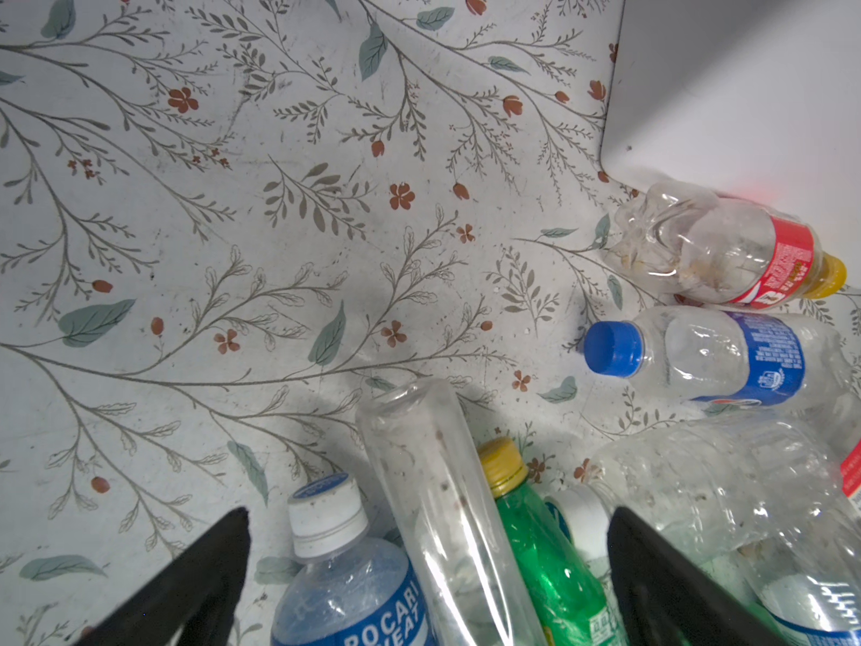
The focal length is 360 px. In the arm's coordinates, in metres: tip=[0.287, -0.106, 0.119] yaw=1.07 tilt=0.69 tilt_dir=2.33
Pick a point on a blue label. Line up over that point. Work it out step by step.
Blue label: at (776, 364)
Going straight down, the gripper lands at: (393, 489)
Gap right in the image ≈ 0.217 m
Gap up in the image ≈ 0.047 m
Image right, in the arm's axes = (cos(yaw), sin(yaw)) = (cos(1.07), sin(1.07)) = (0.480, 0.877)
Image up, in the arm's axes = (-sin(yaw), cos(yaw)) = (-0.877, 0.480)
Move = gap right × image right + gap up × image up = 0.217 × (0.480, 0.877) + 0.047 × (-0.877, 0.480) = (0.063, 0.213) m
Target = tip + move = (0.287, -0.106) + (0.063, 0.213) = (0.350, 0.107) m
Length of the move = √(0.063² + 0.213²) = 0.222 m
Lined up before the move (within 0.02 m)? 0.222 ≥ 0.02, so no
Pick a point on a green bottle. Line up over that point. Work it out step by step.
Green bottle: at (567, 595)
Going straight down, the gripper lands at: (393, 489)
Gap right in the image ≈ 0.075 m
Gap up in the image ≈ -0.045 m
Image right, in the arm's axes = (cos(yaw), sin(yaw)) = (cos(1.07), sin(1.07)) = (0.480, 0.877)
Image up, in the arm's axes = (-sin(yaw), cos(yaw)) = (-0.877, 0.480)
Move = gap right × image right + gap up × image up = 0.075 × (0.480, 0.877) + (-0.045) × (-0.877, 0.480) = (0.075, 0.044) m
Target = tip + move = (0.287, -0.106) + (0.075, 0.044) = (0.362, -0.062) m
Length of the move = √(0.075² + 0.044²) = 0.087 m
Lined up before the move (within 0.02 m)? 0.087 ≥ 0.02, so no
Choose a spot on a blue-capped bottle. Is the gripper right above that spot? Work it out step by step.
Blue-capped bottle: at (690, 353)
Going straight down, the gripper lands at: (393, 489)
Gap right in the image ≈ 0.168 m
Gap up in the image ≈ 0.053 m
Image right, in the arm's axes = (cos(yaw), sin(yaw)) = (cos(1.07), sin(1.07)) = (0.480, 0.877)
Image up, in the arm's axes = (-sin(yaw), cos(yaw)) = (-0.877, 0.480)
Move = gap right × image right + gap up × image up = 0.168 × (0.480, 0.877) + 0.053 × (-0.877, 0.480) = (0.034, 0.173) m
Target = tip + move = (0.287, -0.106) + (0.034, 0.173) = (0.321, 0.067) m
Length of the move = √(0.034² + 0.173²) = 0.176 m
Lined up (within 0.02 m)? 0.176 ≥ 0.02, so no
